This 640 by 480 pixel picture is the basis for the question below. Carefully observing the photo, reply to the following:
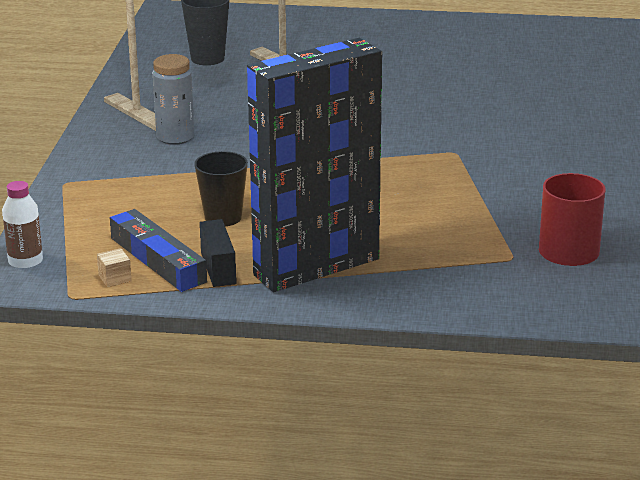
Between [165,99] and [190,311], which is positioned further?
[165,99]

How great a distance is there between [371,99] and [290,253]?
0.241 metres

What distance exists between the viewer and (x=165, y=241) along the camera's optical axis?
2.281 meters

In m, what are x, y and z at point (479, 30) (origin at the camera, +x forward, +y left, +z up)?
(3.082, -0.308, 0.405)

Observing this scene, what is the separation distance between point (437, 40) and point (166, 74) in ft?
2.186

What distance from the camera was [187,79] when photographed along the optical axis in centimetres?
259.9

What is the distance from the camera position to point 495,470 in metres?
3.056

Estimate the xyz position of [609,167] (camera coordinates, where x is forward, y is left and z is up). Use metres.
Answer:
(2.566, -0.466, 0.117)

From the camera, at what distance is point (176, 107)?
2609 mm

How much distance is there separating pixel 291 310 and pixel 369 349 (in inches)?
49.33

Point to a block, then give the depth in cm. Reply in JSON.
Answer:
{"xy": [218, 252], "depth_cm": 222.1}

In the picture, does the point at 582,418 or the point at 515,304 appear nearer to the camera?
the point at 515,304

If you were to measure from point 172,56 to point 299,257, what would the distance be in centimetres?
55.1

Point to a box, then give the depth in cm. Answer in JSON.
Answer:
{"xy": [158, 250], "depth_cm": 225.8}

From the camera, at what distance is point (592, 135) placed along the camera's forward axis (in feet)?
8.760

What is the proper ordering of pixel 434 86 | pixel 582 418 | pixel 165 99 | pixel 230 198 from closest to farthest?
pixel 230 198
pixel 165 99
pixel 434 86
pixel 582 418

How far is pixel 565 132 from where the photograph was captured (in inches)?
105.54

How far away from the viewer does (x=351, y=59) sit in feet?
6.981

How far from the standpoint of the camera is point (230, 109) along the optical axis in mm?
2769
